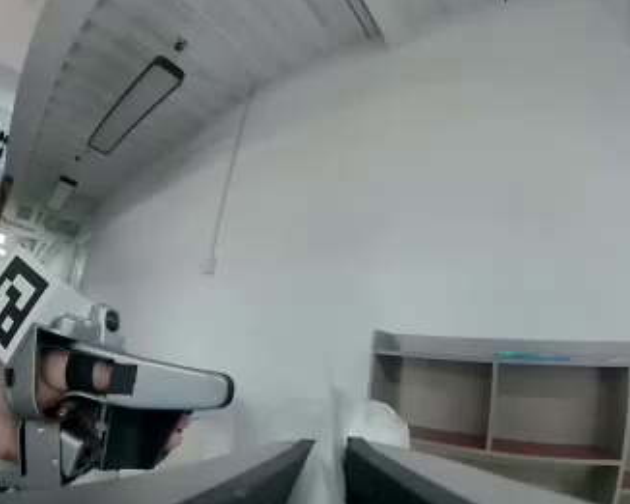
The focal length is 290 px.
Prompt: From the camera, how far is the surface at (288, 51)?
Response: 164.7 centimetres

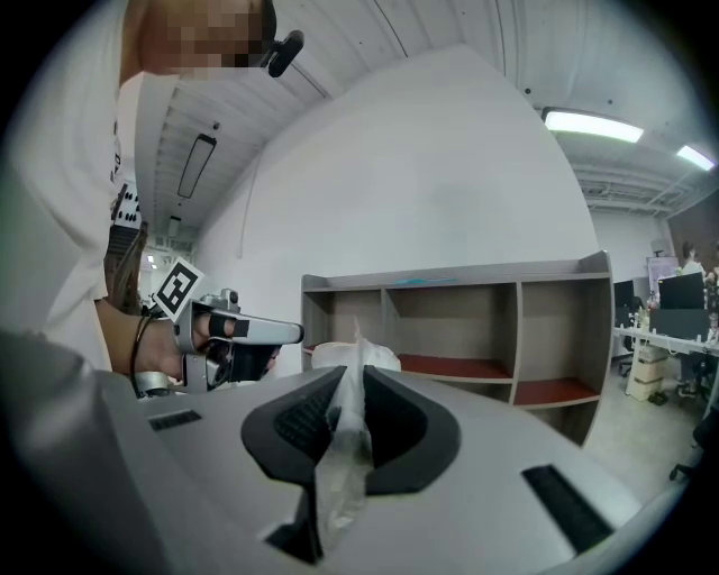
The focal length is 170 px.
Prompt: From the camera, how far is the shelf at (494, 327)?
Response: 39.2 centimetres

